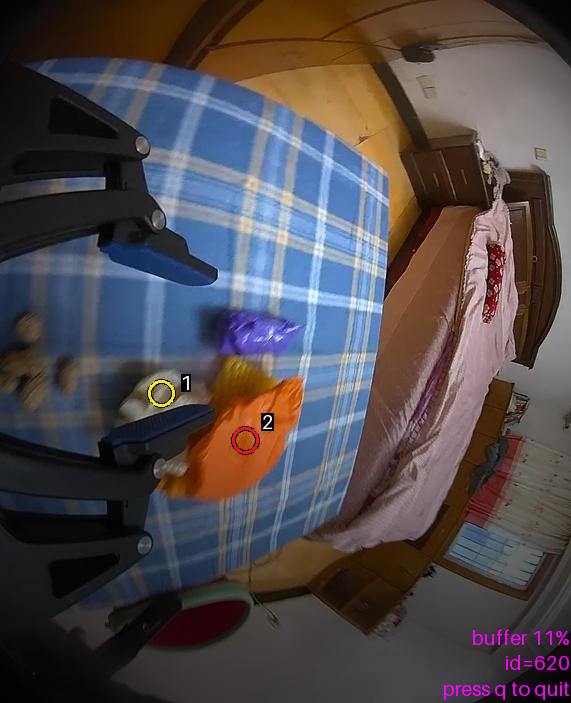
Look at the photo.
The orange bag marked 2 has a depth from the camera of 18.1 centimeters.
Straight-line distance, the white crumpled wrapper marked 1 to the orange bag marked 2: 6.5 centimeters.
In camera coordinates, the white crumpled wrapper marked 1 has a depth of 16.2 centimeters.
